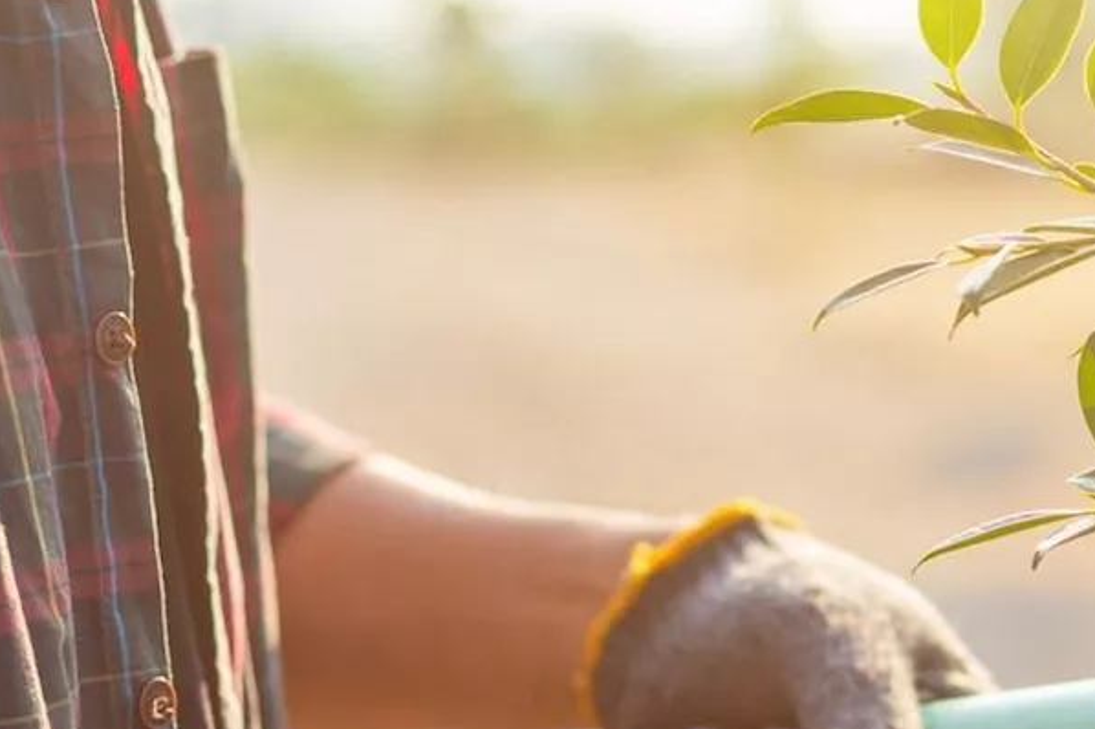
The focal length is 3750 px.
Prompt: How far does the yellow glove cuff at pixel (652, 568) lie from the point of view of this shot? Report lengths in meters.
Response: approximately 1.30 meters

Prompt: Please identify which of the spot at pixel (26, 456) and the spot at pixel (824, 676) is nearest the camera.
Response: the spot at pixel (26, 456)

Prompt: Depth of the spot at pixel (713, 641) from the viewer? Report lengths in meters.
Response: approximately 1.27 meters

